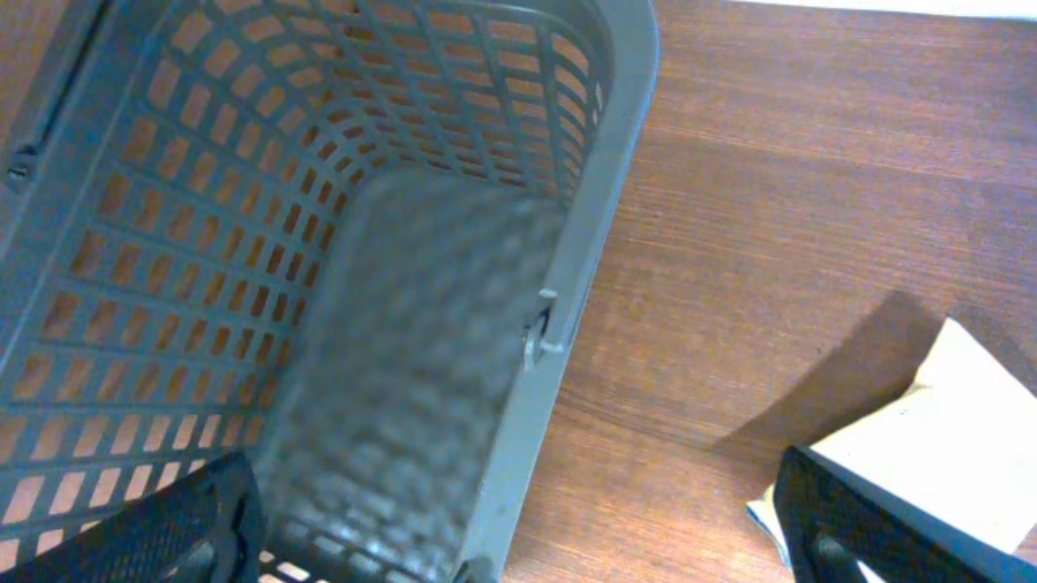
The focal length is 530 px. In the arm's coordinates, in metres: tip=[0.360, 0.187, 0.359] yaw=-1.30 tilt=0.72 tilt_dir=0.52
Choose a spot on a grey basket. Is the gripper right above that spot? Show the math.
Grey basket: pixel (311, 188)
Going straight down, the gripper lands at: (609, 431)
Offset right in the image ≈ -0.244 m
Offset up in the image ≈ 0.203 m
Image right, in the arm's axes = (cos(yaw), sin(yaw)) = (cos(-1.30), sin(-1.30)) = (0.267, -0.964)
Image up, in the arm's axes = (-sin(yaw), cos(yaw)) = (0.964, 0.267)
Move = offset right · image right + offset up · image up = -0.244 · (0.267, -0.964) + 0.203 · (0.964, 0.267) = (0.131, 0.289) m
New position = tip + move = (0.360, 0.187) + (0.131, 0.289) = (0.491, 0.476) m
Length of the move = √(0.131² + 0.289²) = 0.317 m
Lined up (within 0.02 m)? 0.317 ≥ 0.02, so no
